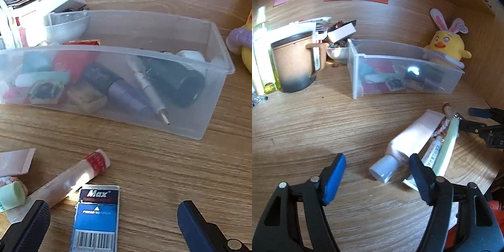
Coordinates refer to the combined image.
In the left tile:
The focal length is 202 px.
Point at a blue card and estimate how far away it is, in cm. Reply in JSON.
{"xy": [96, 224], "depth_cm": 11.8}
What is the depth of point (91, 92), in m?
0.17
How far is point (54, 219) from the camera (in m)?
0.13
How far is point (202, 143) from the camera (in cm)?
16.4
